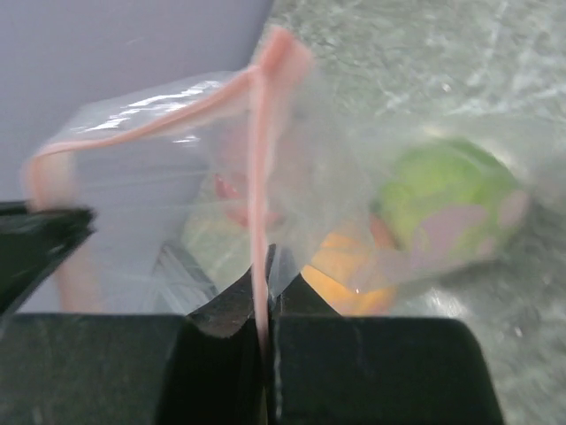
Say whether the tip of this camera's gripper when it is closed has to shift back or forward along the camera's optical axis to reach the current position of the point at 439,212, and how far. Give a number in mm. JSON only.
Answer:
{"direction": "forward", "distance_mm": 205}

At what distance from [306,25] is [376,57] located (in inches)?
5.43

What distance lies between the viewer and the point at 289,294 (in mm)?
91

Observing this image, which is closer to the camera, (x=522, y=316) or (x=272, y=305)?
(x=272, y=305)

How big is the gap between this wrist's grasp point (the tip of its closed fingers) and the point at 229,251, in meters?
0.45

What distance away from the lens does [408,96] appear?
0.40 metres

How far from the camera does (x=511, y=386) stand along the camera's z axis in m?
0.33

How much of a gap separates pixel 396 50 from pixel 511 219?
0.762 ft

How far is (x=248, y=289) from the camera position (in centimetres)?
9.4

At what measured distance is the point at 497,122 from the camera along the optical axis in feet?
1.12

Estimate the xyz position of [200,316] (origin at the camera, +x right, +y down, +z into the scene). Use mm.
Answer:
(-19, 23, 75)

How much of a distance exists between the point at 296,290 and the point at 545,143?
1.093 feet

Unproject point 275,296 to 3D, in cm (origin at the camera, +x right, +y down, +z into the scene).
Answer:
(-0.4, 2.2, 9.0)

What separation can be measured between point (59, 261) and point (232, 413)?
114 mm

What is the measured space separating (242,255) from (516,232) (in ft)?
1.26

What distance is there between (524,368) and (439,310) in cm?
8.7

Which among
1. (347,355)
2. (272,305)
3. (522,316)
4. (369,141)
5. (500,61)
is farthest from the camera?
(369,141)

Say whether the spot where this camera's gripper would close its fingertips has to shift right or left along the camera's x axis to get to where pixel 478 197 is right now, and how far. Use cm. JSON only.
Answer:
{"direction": "right", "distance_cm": 19.0}

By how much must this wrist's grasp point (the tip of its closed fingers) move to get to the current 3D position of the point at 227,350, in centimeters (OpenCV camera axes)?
(-0.3, 0.0, -10.4)

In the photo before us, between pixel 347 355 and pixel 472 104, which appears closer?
pixel 347 355

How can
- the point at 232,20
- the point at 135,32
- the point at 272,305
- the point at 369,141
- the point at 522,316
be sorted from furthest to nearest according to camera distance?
1. the point at 232,20
2. the point at 135,32
3. the point at 369,141
4. the point at 522,316
5. the point at 272,305

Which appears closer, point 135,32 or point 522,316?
point 522,316

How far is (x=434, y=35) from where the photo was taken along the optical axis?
38.5cm

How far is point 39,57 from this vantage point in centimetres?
42.4

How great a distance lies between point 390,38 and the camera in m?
0.42

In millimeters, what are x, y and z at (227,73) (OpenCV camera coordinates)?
(-108, -239, 601)

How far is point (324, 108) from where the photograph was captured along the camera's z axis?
0.47 m
